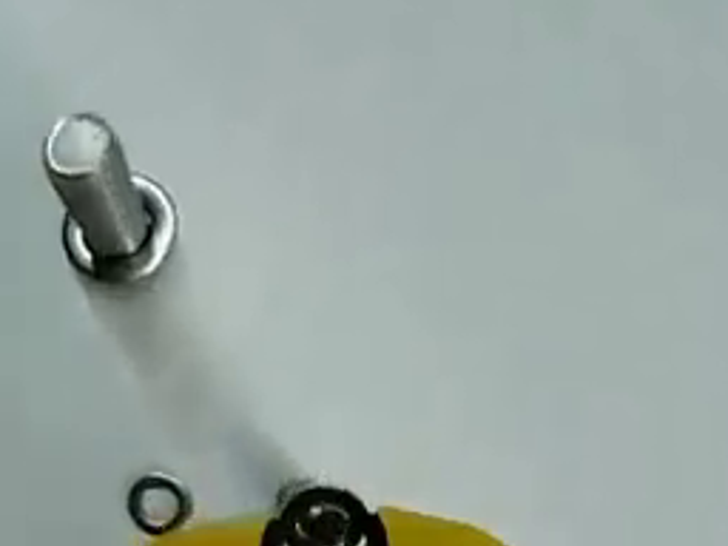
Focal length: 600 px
**Could you estimate how far the point at 655,436 is from the camera, in centimetres? A rough figure will do. Spell it out.**
twenty centimetres

**Could you estimate how far the point at 132,92 is from the camera, in centimetres? A rough figure will do. Spell it out.**
twenty-one centimetres

**Could you estimate how far the point at 1,484 is from the camera, in centimetres? A rough figure will do. Spell it out.**
fifteen centimetres

**Could you estimate how far the point at 430,302 is from the camera, in centimetres? A rough figure will do. Spell it out.**
twenty centimetres

